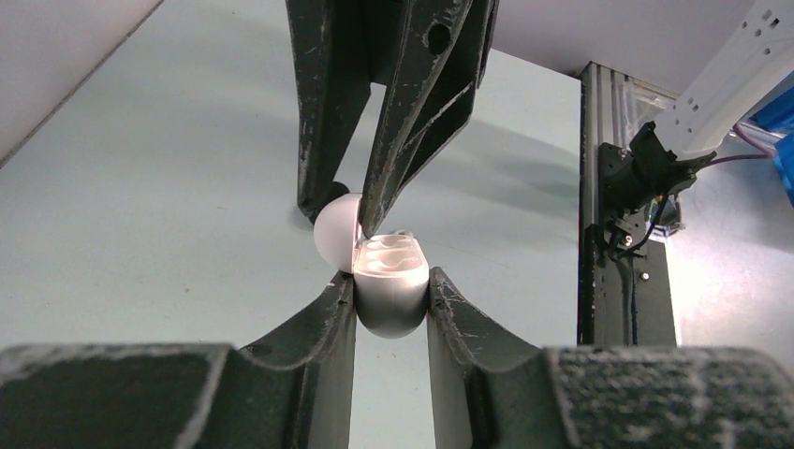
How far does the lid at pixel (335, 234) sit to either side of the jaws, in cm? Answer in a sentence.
The horizontal offset in the image from the tool tip to the lid at pixel (335, 234) is 1.8 cm to the left.

